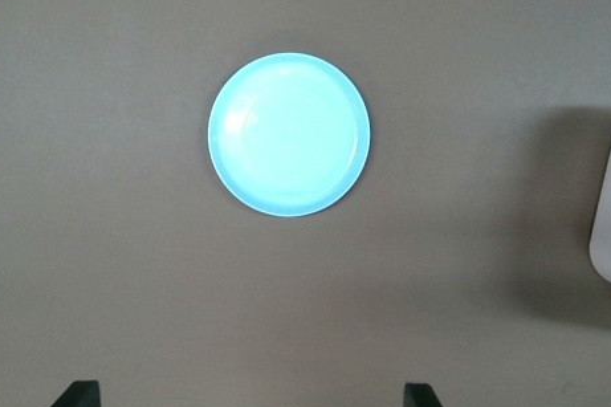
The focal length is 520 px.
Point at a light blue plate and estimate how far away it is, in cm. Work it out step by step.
Location: (289, 129)
Edge pixels: (288, 53), (288, 215)
Span in the image = 215 − 53 = 162 px
Real span ≈ 18.5 cm
Distance from the camera = focal length × real span ÷ span in the image = 520 × 18.5 ÷ 162 = 59.4 cm
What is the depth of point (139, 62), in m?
0.603
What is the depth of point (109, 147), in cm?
61.6
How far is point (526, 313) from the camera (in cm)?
62.1
